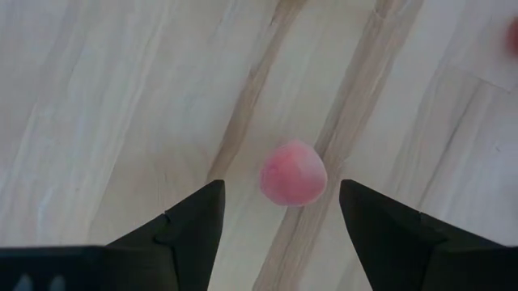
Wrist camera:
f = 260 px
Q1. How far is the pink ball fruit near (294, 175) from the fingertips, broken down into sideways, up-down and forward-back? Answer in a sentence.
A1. The three-part move needed to put the fingertips on the pink ball fruit near (294, 175) is 5 millimetres right, 3 millimetres up and 12 millimetres forward.

